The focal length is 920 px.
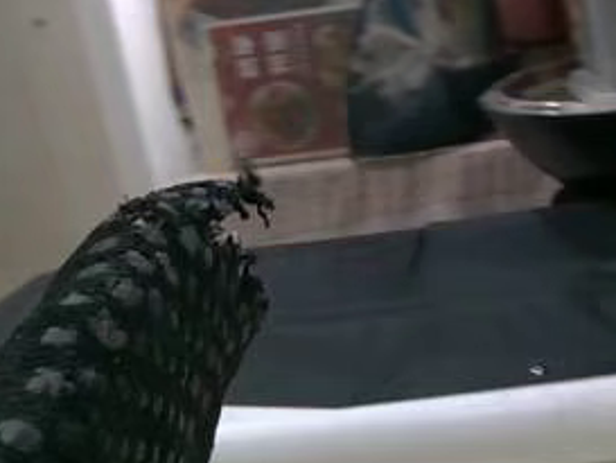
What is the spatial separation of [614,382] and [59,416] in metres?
0.29

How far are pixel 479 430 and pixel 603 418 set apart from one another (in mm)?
44

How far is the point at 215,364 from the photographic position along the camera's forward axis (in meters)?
0.09

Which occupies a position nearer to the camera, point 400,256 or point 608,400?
point 608,400

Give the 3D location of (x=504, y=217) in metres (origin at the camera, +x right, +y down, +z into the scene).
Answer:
(0.166, -0.010, 0.755)

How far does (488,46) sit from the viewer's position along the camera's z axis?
1.09m

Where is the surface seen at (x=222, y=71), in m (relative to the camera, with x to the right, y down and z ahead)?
(-0.102, -0.199, 1.156)

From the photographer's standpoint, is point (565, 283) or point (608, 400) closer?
point (608, 400)

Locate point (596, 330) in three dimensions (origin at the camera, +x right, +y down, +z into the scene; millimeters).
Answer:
(166, 58, 511)

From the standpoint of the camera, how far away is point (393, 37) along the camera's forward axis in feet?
3.51

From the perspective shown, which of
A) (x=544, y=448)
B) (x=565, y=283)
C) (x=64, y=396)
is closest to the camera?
(x=64, y=396)

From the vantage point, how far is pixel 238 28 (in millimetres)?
1130

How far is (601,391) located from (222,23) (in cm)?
89.7

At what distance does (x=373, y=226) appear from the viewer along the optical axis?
3.690ft

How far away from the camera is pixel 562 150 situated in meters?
0.76

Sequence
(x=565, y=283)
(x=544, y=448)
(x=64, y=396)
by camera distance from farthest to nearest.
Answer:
(x=565, y=283) > (x=544, y=448) > (x=64, y=396)

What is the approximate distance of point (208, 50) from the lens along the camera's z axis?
3.784ft

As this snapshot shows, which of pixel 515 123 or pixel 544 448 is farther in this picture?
pixel 515 123

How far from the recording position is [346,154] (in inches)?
44.86

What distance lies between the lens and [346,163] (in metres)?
1.12

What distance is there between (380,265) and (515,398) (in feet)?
1.26

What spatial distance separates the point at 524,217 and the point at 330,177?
41.4 centimetres
